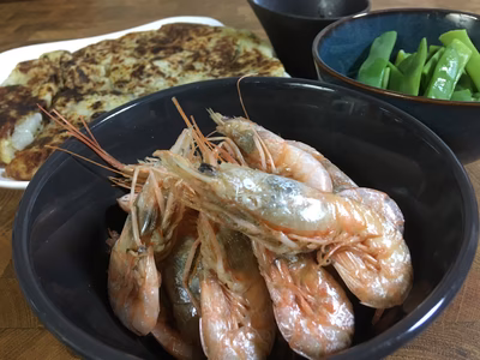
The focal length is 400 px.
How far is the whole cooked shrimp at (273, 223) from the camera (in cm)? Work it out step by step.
Endpoints: (156, 152), (407, 297)
Physical size ≈ 11.6 cm
Size in the image = √((407 - 156)² + (297 - 152)²) = 290 px
Distance from the camera = focal length × physical size / size in the image = 400 × 11.6 / 290 = 16.0 cm
